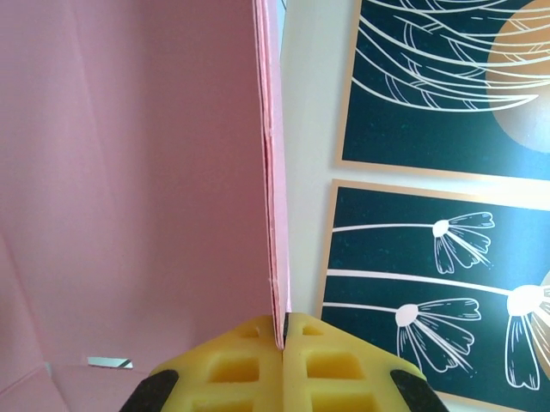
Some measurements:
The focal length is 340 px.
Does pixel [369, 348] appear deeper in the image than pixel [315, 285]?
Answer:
Nope
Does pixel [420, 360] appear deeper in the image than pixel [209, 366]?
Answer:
Yep
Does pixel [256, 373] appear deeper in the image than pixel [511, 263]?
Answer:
Nope
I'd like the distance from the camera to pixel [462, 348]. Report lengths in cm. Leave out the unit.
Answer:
53.0
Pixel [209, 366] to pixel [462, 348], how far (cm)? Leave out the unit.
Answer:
58.7
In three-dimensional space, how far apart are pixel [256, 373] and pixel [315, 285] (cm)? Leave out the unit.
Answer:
51.7
